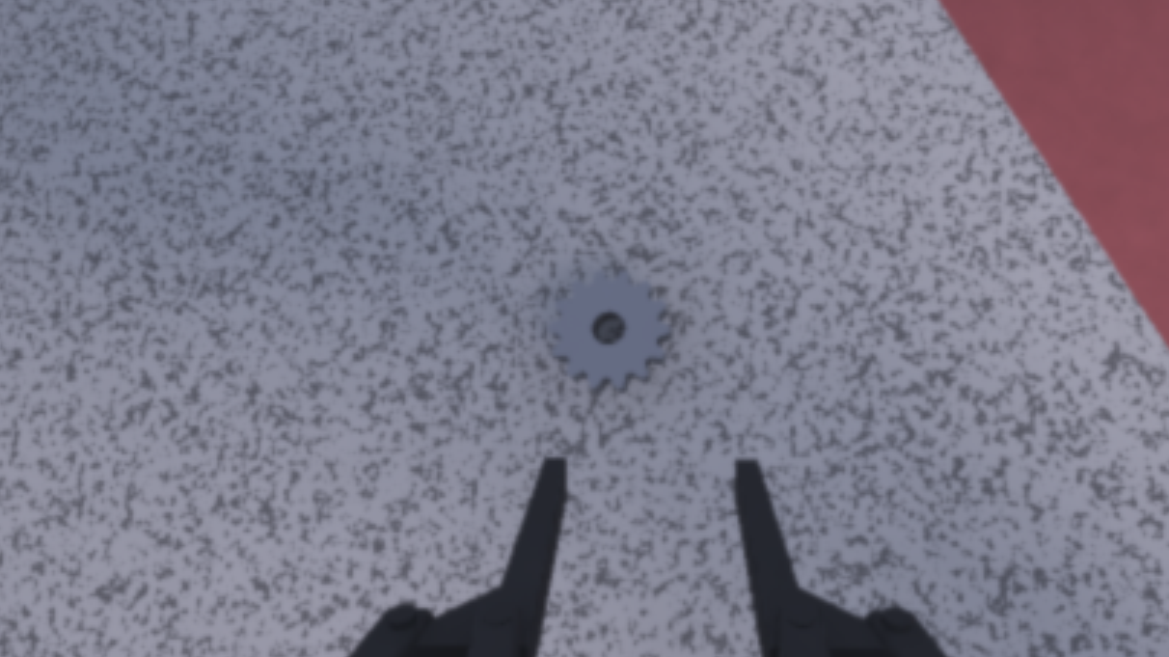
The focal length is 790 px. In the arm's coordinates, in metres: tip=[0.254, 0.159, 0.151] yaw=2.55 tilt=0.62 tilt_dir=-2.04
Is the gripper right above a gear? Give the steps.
Gear: at (600, 311)
Spot straight below the gripper: (674, 491)
Offset right in the image ≈ -0.024 m
Offset up in the image ≈ 0.059 m
Image right, in the arm's axes = (cos(yaw), sin(yaw)) = (cos(2.55), sin(2.55)) = (-0.830, 0.558)
Image up, in the arm's axes = (-sin(yaw), cos(yaw)) = (-0.558, -0.830)
Move = offset right × image right + offset up × image up = -0.024 × (-0.830, 0.558) + 0.059 × (-0.558, -0.830) = (-0.013, -0.062) m
Target = tip + move = (0.254, 0.159) + (-0.013, -0.062) = (0.241, 0.097) m
Length of the move = √((-0.013)² + (-0.062)²) = 0.063 m
Lined up (within 0.02 m)? 0.063 ≥ 0.02, so no
